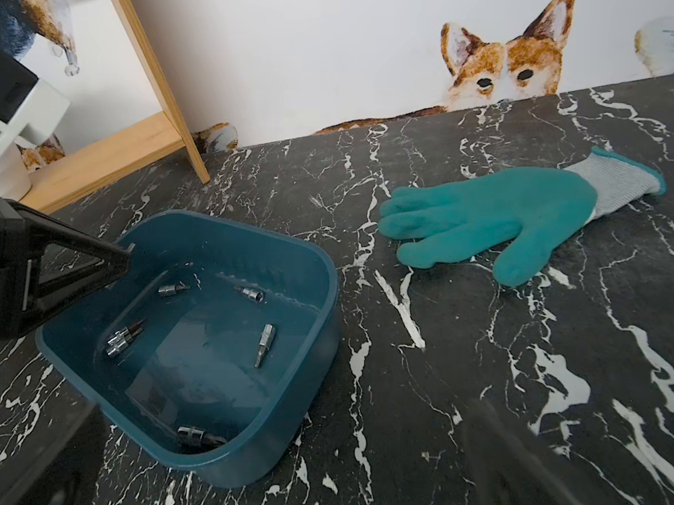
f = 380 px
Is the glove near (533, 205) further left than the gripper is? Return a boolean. False
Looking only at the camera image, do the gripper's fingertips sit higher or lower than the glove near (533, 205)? Lower
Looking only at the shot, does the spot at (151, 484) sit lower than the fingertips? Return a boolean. True
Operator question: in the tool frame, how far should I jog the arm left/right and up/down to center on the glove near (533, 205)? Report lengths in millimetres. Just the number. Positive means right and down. 208, 63
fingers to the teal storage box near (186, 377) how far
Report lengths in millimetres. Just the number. 253
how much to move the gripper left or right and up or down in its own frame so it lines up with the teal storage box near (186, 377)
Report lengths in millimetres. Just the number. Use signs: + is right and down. -85, 177
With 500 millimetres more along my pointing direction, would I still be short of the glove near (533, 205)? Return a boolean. False
